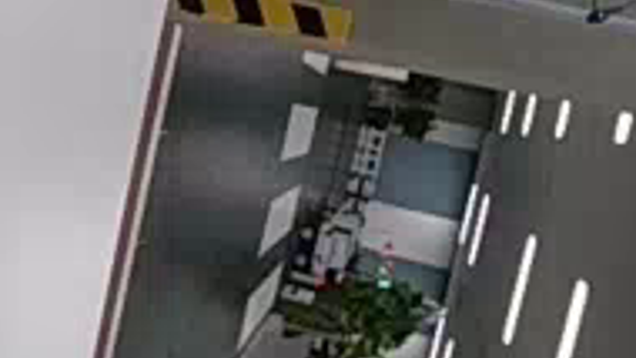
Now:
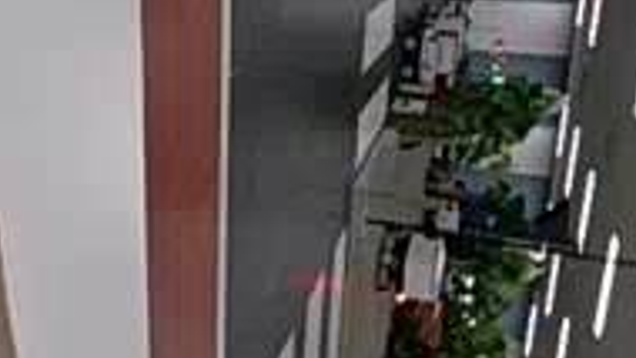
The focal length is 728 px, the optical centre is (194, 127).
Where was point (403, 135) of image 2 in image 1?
[288, 322]
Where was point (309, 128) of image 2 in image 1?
[200, 302]
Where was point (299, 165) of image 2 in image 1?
[185, 341]
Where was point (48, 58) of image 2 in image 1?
[43, 303]
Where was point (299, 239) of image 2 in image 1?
out of view
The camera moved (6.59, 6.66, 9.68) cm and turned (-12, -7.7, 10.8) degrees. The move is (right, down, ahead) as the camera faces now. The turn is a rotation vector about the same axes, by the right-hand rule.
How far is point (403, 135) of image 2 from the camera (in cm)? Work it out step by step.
Same point in image 1: (288, 322)
Lens distortion: small
With the camera's turn undone = (288, 322) rotated by (12, 7.7, -10.8) degrees = (406, 139)
Disparity in y = 139 - 135 = 4 px, too small to triangulate
Depth ≈ 880.8 cm
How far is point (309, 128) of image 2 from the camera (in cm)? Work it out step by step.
Same point in image 1: (200, 302)
Lens distortion: small
With the camera's turn undone = (200, 302) rotated by (12, 7.7, -10.8) degrees = (315, 135)
Disparity in y = 135 - 128 = 7 px, too small to triangulate
Depth ≈ 486.0 cm
